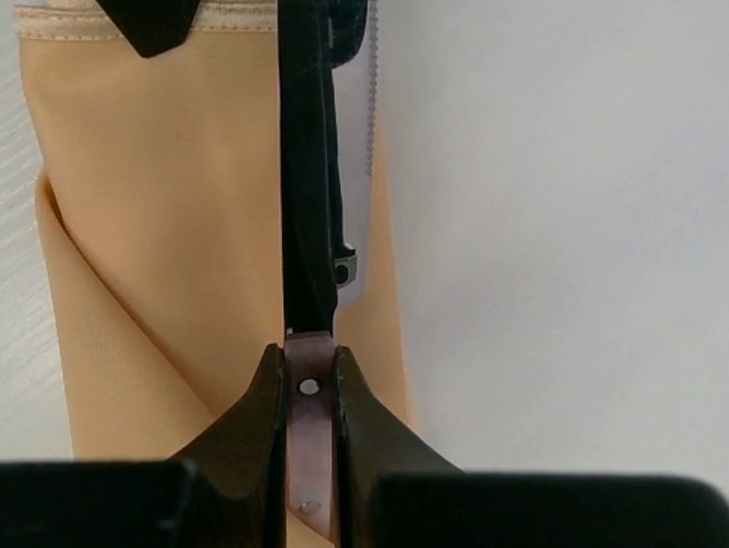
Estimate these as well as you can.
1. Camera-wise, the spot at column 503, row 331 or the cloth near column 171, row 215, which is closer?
It looks like the cloth near column 171, row 215 is nearer.
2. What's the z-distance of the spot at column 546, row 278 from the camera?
It's about 0.203 m away.
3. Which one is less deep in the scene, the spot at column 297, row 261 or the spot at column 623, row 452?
I'd say the spot at column 297, row 261.
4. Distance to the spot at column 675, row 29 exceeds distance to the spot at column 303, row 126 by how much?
About 0.078 m.
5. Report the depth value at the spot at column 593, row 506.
It's about 0.032 m away.
